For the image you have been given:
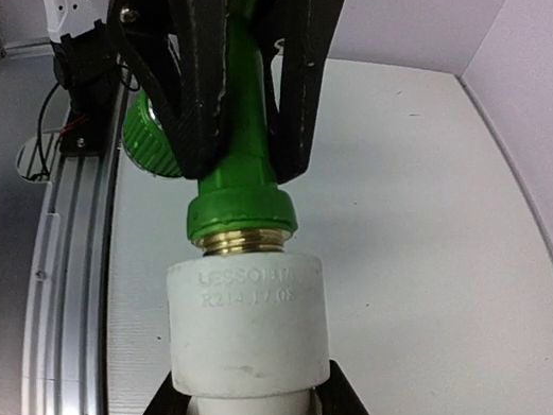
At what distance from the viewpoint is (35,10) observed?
1.668 ft

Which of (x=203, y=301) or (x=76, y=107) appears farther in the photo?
(x=76, y=107)

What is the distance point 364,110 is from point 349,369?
1.440 feet

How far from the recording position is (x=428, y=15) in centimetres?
64.8

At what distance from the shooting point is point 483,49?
27.98 inches

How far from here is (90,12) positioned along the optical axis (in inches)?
14.22

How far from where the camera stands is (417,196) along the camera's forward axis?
546 mm

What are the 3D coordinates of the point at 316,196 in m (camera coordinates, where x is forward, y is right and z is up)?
(0.512, 0.057, 0.015)

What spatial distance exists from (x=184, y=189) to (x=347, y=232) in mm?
228

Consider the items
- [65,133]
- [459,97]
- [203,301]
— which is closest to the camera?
[203,301]

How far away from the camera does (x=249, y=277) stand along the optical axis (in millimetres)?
73

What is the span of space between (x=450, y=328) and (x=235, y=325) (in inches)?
18.17

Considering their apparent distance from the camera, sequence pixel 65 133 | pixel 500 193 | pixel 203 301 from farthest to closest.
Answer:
1. pixel 500 193
2. pixel 65 133
3. pixel 203 301

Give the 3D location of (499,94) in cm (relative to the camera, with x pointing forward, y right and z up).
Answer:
(68.8, 50.0, 24.3)

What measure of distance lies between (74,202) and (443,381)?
529 millimetres

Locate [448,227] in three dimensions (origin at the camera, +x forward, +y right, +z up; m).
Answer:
(0.525, 0.266, -0.033)

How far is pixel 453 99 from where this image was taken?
2.344ft

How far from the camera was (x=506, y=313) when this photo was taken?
1.514 ft

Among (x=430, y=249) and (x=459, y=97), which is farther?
(x=459, y=97)

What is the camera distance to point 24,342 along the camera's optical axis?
1.063 feet

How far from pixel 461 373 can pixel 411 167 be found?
0.330 metres

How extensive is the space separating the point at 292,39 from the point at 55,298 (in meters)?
0.399

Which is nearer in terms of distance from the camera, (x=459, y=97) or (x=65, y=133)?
(x=65, y=133)
